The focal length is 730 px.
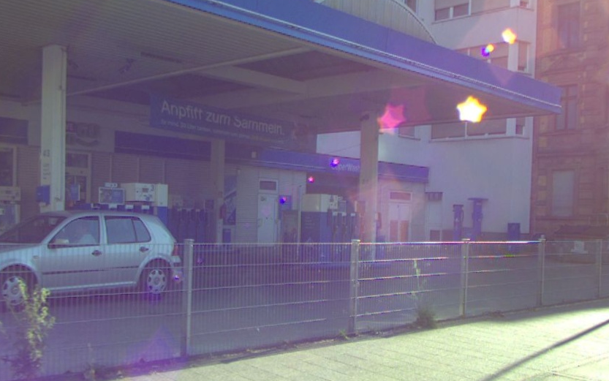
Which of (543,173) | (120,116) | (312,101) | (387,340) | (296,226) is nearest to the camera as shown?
(387,340)

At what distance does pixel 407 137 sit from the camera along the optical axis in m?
35.3

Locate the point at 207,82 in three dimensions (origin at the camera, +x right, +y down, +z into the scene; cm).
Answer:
(-257, -271, 1895)

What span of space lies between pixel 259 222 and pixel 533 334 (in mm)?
19421

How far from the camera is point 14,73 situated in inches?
641

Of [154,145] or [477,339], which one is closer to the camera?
[477,339]

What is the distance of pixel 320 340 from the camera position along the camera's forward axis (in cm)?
751

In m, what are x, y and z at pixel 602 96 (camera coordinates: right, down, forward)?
(12.77, -3.88, 33.40)

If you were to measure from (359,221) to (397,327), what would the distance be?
38.4ft

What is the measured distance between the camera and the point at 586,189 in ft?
110

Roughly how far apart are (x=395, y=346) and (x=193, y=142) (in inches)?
723

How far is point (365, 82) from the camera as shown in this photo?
17.5m

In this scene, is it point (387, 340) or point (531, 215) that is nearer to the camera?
point (387, 340)

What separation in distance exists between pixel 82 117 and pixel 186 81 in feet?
15.2

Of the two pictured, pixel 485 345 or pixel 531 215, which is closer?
pixel 485 345

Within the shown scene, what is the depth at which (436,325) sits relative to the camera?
9.11 metres

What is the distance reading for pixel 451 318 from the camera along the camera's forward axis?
9642mm

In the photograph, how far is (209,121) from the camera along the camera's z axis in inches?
627

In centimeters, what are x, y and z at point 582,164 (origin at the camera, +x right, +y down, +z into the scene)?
(1206, -106, 3367)

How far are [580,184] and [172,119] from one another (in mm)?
23772

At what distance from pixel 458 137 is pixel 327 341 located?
29.5m

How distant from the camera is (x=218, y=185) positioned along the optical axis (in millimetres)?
25032

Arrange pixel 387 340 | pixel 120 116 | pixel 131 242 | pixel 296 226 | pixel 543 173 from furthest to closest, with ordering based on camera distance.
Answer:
pixel 543 173 > pixel 120 116 > pixel 296 226 > pixel 131 242 > pixel 387 340
